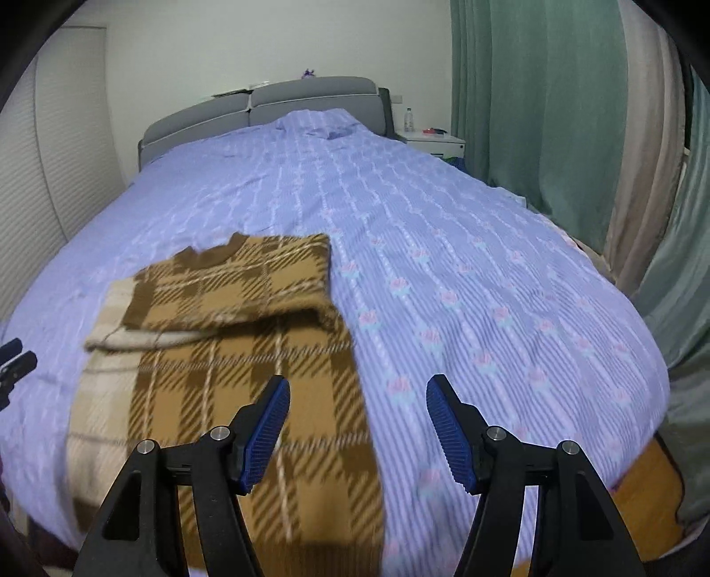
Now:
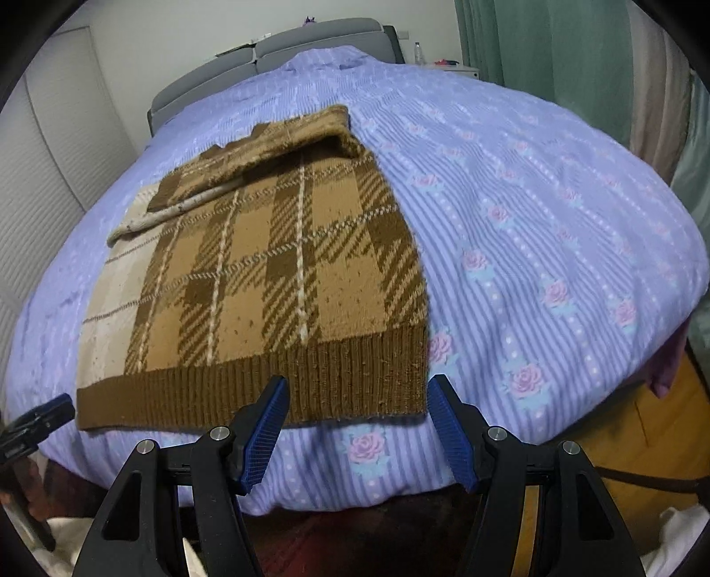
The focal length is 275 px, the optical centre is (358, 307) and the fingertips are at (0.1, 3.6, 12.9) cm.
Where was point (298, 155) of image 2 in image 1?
[274, 315]
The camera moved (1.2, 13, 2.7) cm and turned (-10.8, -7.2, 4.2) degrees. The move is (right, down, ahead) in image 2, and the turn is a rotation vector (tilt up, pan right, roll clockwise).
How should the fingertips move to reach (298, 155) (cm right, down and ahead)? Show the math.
In image 1: (274, 315)
Lens distortion: too large to triangulate
Estimated depth ≈ 27.8 cm
Right of the camera ≈ -7.0 cm
Down from the camera ≈ -17.7 cm
Offset = (right, down, depth) − fingertips = (-7.0, -17.7, 27.8) − (0.1, 3.6, 12.9) = (-7.1, -21.3, 14.9) cm
Between the fingers? no
